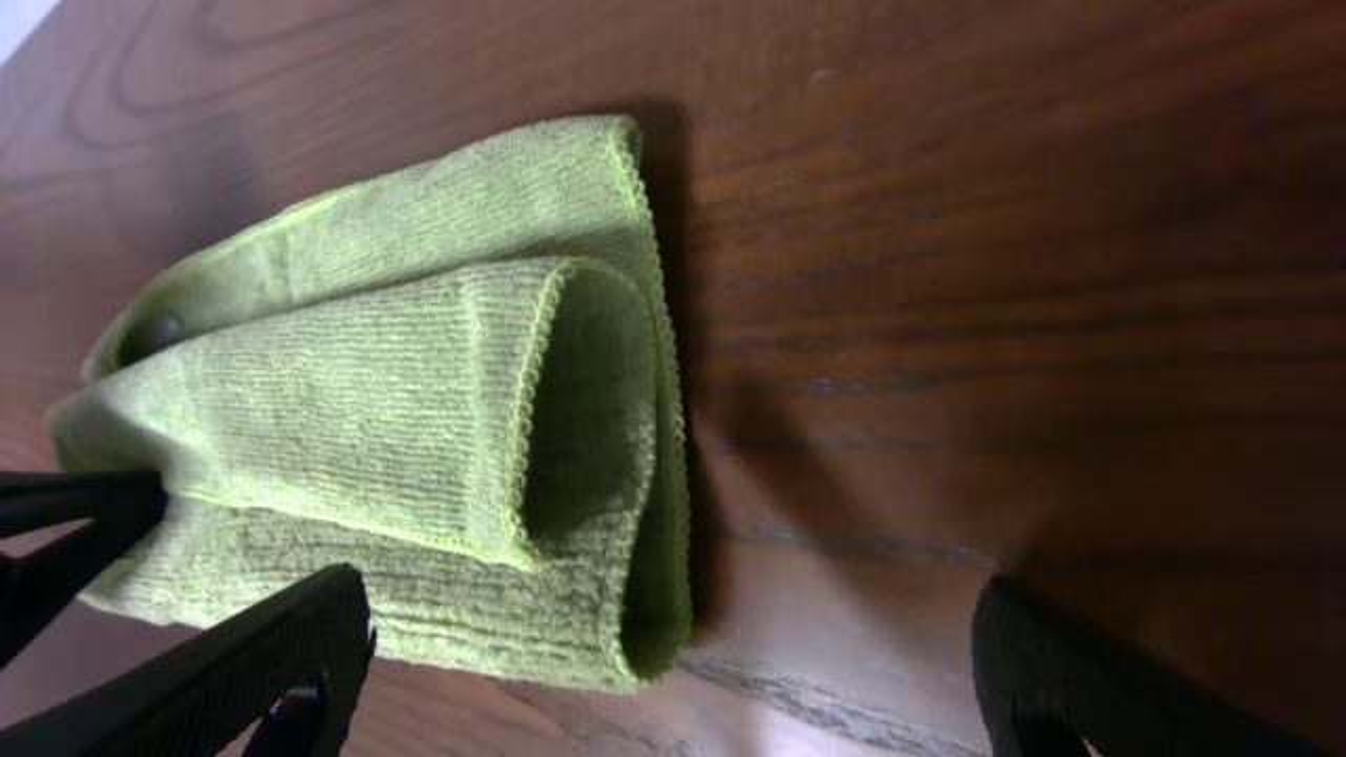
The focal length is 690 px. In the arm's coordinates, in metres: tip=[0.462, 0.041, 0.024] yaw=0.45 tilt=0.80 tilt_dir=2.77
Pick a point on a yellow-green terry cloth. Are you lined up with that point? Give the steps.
Yellow-green terry cloth: pixel (385, 377)
Going straight down, the gripper lands at: (770, 590)
Offset right in the image ≈ -0.086 m
Offset up in the image ≈ 0.041 m
Image right, in the arm's axes = (cos(yaw), sin(yaw)) = (cos(0.45), sin(0.45)) = (0.900, 0.435)
Image up, in the arm's axes = (-sin(yaw), cos(yaw)) = (-0.435, 0.900)
Move = offset right × image right + offset up × image up = -0.086 × (0.900, 0.435) + 0.041 × (-0.435, 0.900) = (-0.095, -0.001) m
Goal = tip + move = (0.462, 0.041) + (-0.095, -0.001) = (0.367, 0.040) m
Length of the move = √((-0.095)² + (-0.001)²) = 0.095 m
Lined up (within 0.02 m)? 0.095 ≥ 0.02, so no
